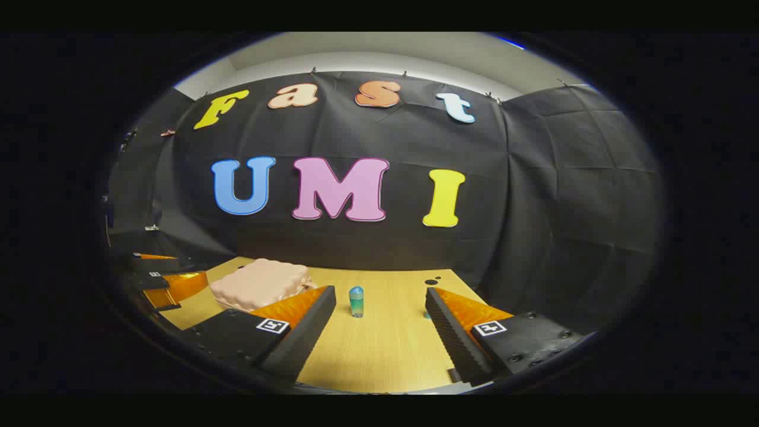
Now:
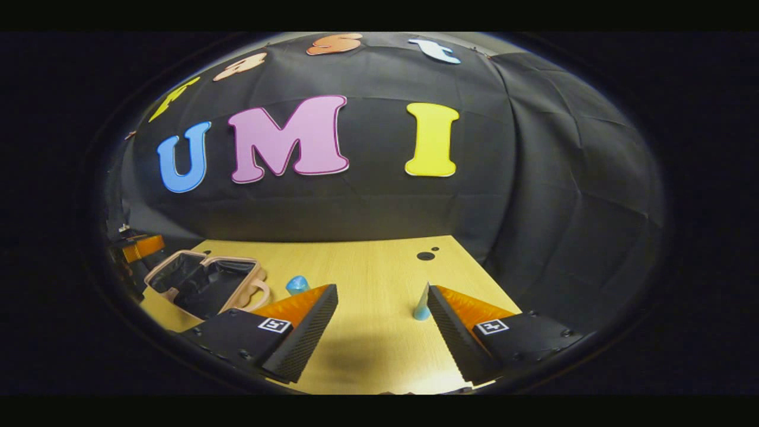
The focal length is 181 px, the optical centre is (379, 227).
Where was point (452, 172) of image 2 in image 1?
[454, 223]
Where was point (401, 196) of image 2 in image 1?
[416, 240]
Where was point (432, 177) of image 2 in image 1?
[441, 227]
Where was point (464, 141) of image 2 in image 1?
[466, 199]
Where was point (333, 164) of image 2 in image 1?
[374, 215]
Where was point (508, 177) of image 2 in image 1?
[498, 224]
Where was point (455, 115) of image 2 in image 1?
[462, 179]
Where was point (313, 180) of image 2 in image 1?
[356, 224]
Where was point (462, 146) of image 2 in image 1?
[464, 203]
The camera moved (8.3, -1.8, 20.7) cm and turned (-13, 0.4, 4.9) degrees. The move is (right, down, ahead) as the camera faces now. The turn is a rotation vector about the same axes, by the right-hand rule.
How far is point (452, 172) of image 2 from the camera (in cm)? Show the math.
In image 1: (454, 223)
Lens distortion: too large to triangulate
Depth ≈ 50.0 cm
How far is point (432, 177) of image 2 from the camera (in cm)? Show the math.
In image 1: (441, 227)
Lens distortion: too large to triangulate
Depth ≈ 50.5 cm
